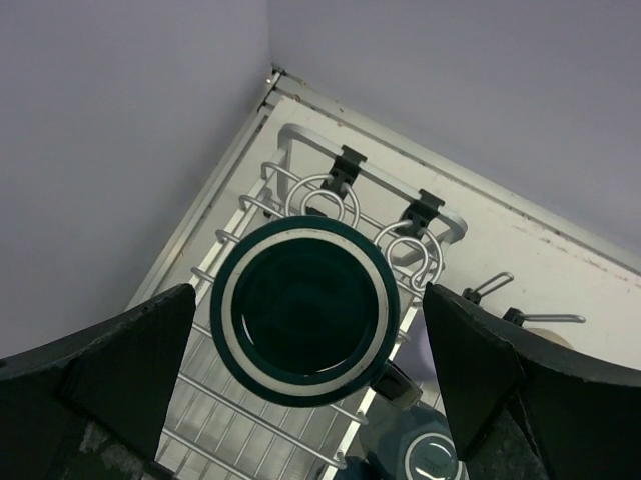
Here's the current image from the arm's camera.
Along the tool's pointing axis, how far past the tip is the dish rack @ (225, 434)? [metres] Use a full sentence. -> Moving straight along its axis, the tool tip reaches the level of the dish rack @ (225, 434) after 0.051m.
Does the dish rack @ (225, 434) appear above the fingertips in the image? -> No.
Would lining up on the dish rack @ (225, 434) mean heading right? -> No.
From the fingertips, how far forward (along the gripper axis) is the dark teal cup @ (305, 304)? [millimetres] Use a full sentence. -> Along the tool axis, the dark teal cup @ (305, 304) sits beyond the tool tip by 11mm.
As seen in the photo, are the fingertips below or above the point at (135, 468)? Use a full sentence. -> In the photo, the fingertips are above the point at (135, 468).
